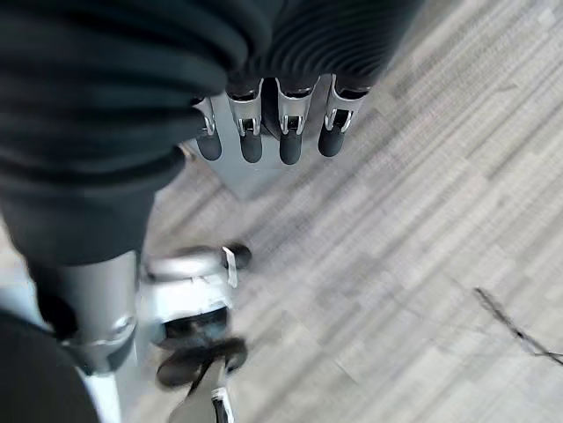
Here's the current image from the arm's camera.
> How far do you reckon the spot at pixel (120, 222) is from the spot at pixel (293, 279)? Use centimeters. Format: JSON
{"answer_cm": 54.5}
> Check which of the spot at pixel (38, 62) and the spot at pixel (293, 279) is farther from the camera. Format: JSON
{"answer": "spot at pixel (293, 279)"}
> How far apart are the spot at pixel (38, 62) and the spot at pixel (43, 79) in real space, point to point? Use centimeters. Format: JSON
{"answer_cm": 0.5}
> Give me the depth of the spot at pixel (120, 222). Use centimeters. Format: JSON
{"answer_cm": 14.6}
> Give an estimate of the distance between the spot at pixel (215, 179) and the spot at pixel (325, 236). Use centimeters. Format: JSON
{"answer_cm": 29.5}
> If I'm looking through this camera, how far away is the spot at pixel (215, 179)? Use centimeters. Format: JSON
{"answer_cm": 66.1}
> Where along the depth axis is the spot at pixel (344, 242), counting from the camera? Use centimeters. Format: JSON
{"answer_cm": 64.7}
> From where the camera stands, is the spot at pixel (43, 79) or the spot at pixel (325, 236) closer? Format: JSON
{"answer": "spot at pixel (43, 79)"}
